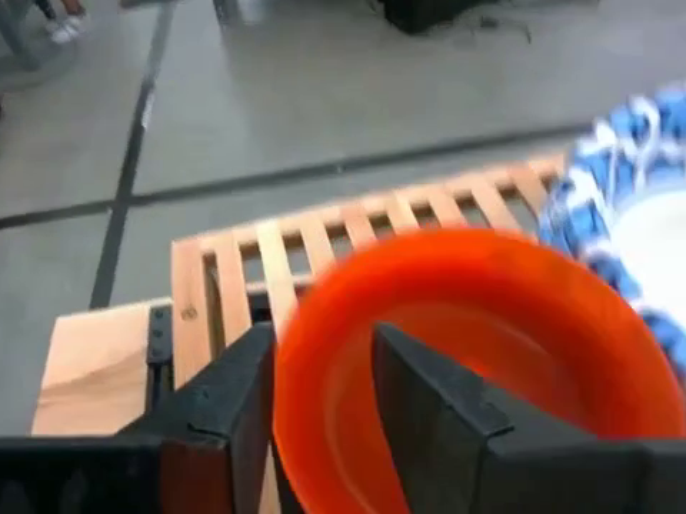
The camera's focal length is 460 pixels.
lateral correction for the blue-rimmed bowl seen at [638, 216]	right
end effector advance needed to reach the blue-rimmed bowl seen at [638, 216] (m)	0.123
